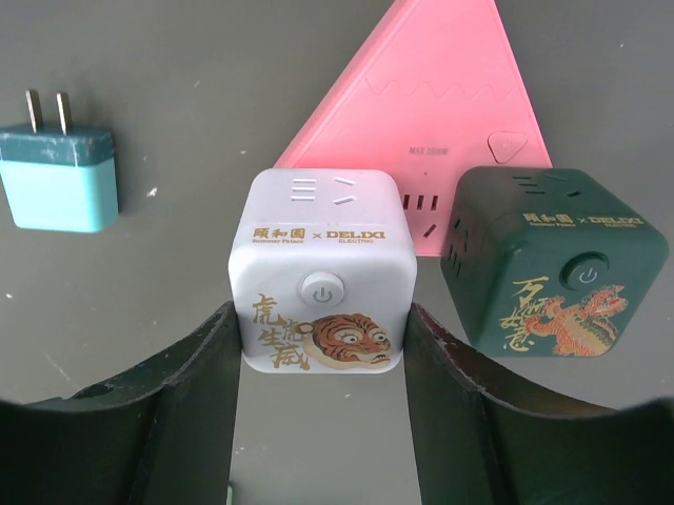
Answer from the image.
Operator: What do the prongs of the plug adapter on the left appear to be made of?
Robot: They appear to be made of metal.
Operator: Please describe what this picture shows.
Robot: A gripper's two dark fingers are positioned around a white cube with a tiger print, with a dark green cube, a pink triangular device and a light blue plug adapter nearby on a grey surface.
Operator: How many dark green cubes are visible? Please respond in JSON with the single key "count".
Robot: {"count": 1}
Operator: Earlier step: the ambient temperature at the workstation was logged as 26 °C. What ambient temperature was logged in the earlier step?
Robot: 26 °C
Operator: How wide is the white tiger-print cube socket near (321, 269) where the fingers would close on it?
Robot: 2.2 in wide.
